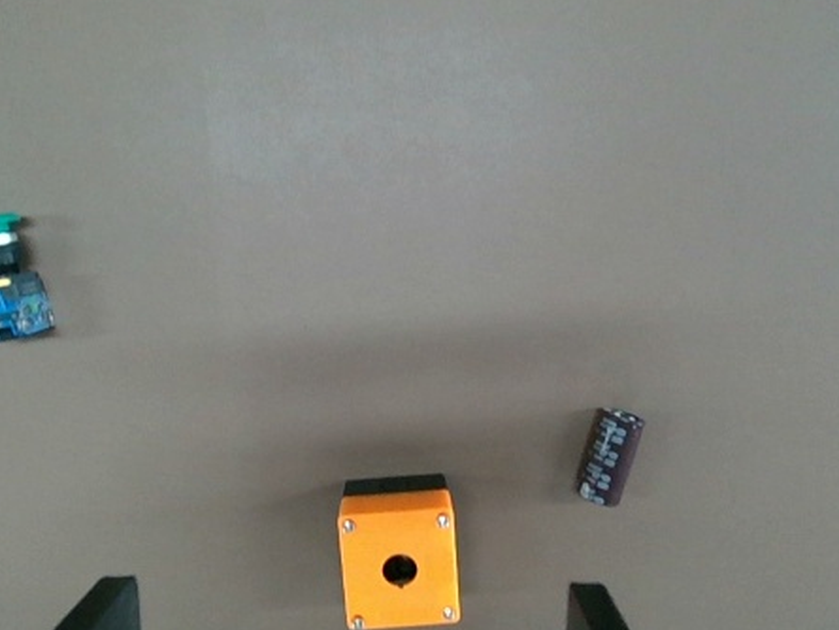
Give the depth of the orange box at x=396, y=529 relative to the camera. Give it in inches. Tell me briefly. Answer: The z-distance from the camera to the orange box at x=396, y=529 is 18.0 in.
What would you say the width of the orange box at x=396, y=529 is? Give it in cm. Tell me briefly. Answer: The orange box at x=396, y=529 has a width of 7.1 cm.
